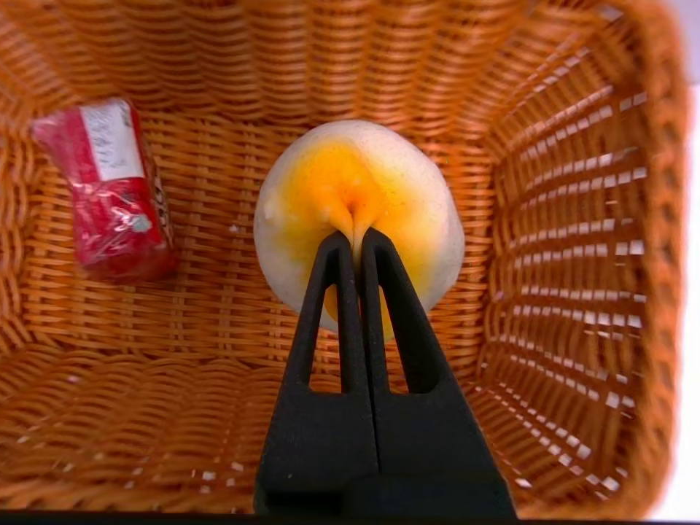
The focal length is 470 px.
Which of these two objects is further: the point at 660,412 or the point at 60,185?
the point at 60,185

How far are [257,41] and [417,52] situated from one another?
0.064 meters

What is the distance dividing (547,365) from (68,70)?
0.244 m

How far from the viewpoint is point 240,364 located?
0.721 ft

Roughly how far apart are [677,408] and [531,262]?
74 millimetres

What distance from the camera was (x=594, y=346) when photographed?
177 millimetres

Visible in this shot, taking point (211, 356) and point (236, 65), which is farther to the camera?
point (211, 356)

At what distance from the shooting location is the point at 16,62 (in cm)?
19.5

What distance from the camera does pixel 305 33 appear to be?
0.184 m

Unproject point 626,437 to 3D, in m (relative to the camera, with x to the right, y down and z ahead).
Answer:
(0.090, 0.057, 0.161)

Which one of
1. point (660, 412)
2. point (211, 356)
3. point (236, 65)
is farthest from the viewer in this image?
point (211, 356)

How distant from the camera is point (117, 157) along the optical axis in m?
0.129

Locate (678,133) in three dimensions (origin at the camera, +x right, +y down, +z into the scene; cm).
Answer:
(10.8, -4.3, 16.5)

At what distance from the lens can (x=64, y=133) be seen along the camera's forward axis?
12.6 centimetres

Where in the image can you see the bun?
(359, 218)

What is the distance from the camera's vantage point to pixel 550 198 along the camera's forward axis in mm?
205

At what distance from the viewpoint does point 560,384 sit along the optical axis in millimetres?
188

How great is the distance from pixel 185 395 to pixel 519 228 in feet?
0.536
